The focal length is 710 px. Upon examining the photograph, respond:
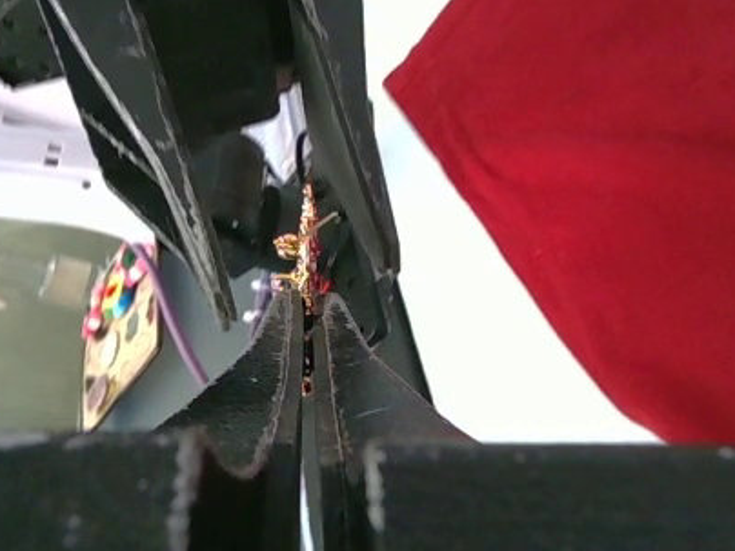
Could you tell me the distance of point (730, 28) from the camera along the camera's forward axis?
1.077 ft

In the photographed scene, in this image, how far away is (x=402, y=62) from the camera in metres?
0.534

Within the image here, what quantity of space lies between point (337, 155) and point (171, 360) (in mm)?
574

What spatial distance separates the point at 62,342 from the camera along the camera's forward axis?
4.066 ft

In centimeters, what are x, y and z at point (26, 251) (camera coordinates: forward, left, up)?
(94.9, 47.1, 3.2)

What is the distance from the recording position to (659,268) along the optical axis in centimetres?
32.8

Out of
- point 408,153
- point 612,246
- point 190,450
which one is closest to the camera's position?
point 190,450

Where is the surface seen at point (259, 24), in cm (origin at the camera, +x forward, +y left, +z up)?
(19.7, 3.1, 7.2)

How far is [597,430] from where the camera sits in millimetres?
338

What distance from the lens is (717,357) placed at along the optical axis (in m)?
0.299

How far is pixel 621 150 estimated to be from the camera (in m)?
0.359

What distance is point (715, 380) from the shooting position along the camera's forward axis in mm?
297

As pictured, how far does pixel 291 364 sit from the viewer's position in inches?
3.94

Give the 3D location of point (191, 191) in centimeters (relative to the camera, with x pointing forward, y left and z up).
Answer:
(17.2, 4.3, 2.1)

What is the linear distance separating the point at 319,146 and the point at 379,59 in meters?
0.392

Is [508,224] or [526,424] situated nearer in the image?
[526,424]

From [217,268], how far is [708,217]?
233 millimetres

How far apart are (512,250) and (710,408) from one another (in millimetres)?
139

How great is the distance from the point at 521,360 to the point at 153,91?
268 mm

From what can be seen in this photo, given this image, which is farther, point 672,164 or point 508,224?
point 508,224

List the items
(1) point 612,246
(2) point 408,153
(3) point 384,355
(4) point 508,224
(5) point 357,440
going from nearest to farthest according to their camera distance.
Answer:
(5) point 357,440 → (1) point 612,246 → (4) point 508,224 → (3) point 384,355 → (2) point 408,153

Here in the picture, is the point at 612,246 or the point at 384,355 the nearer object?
the point at 612,246

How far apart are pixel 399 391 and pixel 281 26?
14.2 cm
